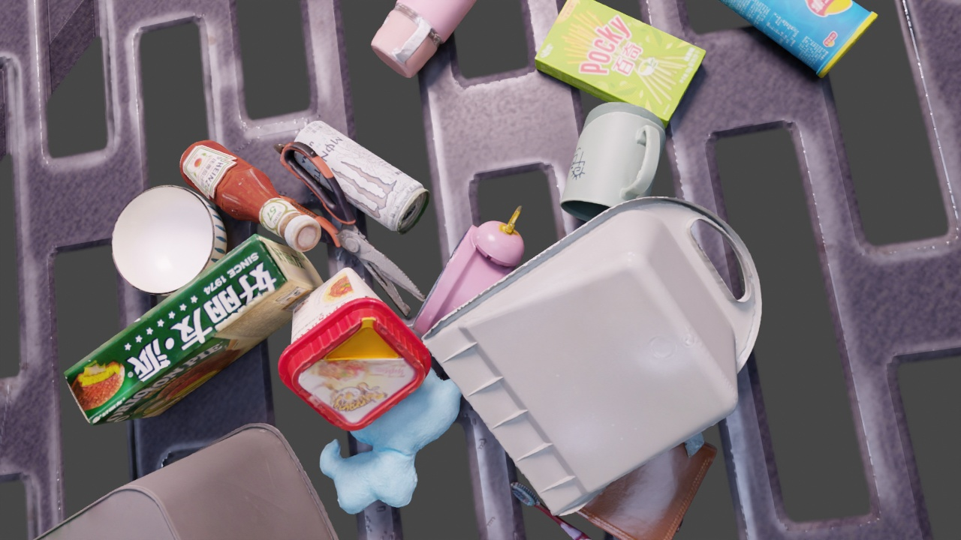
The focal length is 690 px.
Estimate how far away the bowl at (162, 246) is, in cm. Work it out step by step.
Endpoints: (111, 240), (227, 240)
Real size ≈ 12.5 cm
Size in pixels = 227 - 111 = 116 px
Depth = focal length · real size / size in pixels = 690 · 12.5 / 116 = 74.4 cm
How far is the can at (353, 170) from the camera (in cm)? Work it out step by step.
Endpoints: (297, 135), (420, 217)
Real size ≈ 15.6 cm
Size in pixels = √((420 - 297)² + (217 - 135)²) = 148 px
Depth = focal length · real size / size in pixels = 690 · 15.6 / 148 = 72.7 cm
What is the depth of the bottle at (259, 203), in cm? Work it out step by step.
Endpoints: (186, 149), (315, 246)
Real size ≈ 16.6 cm
Size in pixels = √((315 - 186)² + (246 - 149)²) = 161 px
Depth = focal length · real size / size in pixels = 690 · 16.6 / 161 = 71.1 cm
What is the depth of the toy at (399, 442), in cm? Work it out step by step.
Endpoints: (335, 488), (461, 398)
Real size ≈ 15.6 cm
Size in pixels = √((461 - 335)² + (488 - 398)²) = 155 px
Depth = focal length · real size / size in pixels = 690 · 15.6 / 155 = 69.4 cm
